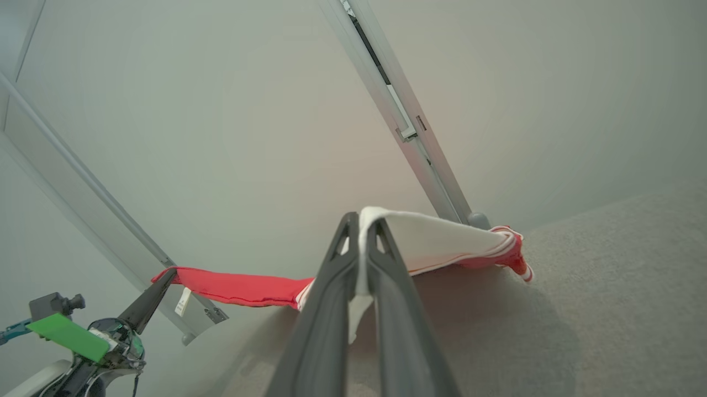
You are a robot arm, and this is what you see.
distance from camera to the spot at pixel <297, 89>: 59.3 centimeters
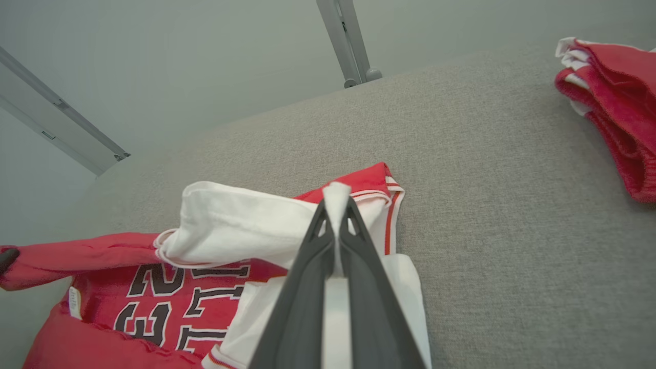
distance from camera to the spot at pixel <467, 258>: 16.2 centimeters
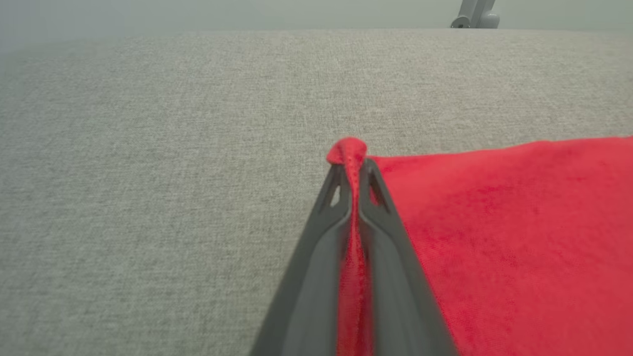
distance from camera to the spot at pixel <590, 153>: 14.4 centimeters
